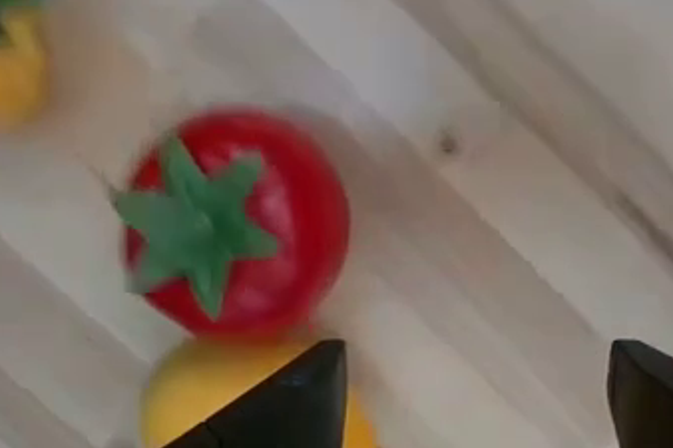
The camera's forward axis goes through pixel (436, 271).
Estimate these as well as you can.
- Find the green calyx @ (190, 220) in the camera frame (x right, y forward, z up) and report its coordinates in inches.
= -2.6, 7.0, 0.5
